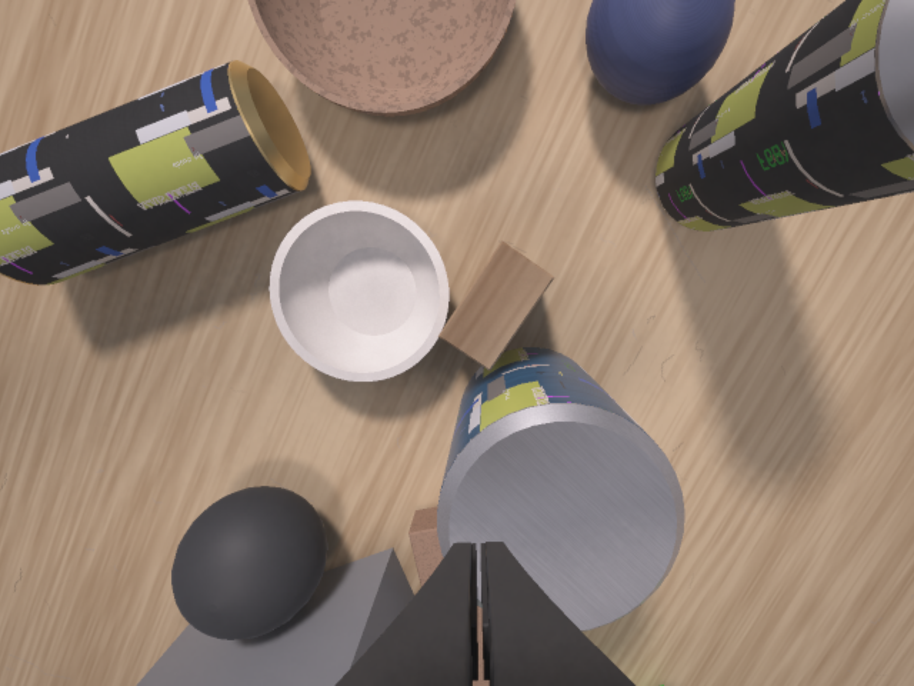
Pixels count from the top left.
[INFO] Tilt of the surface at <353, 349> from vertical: 40 degrees
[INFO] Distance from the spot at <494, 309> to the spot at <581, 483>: 2.9 in
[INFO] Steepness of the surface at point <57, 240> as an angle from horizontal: 44 degrees
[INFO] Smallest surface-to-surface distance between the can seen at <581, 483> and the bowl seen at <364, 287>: 1.0 in
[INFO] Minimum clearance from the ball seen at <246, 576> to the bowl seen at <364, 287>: 2.5 in
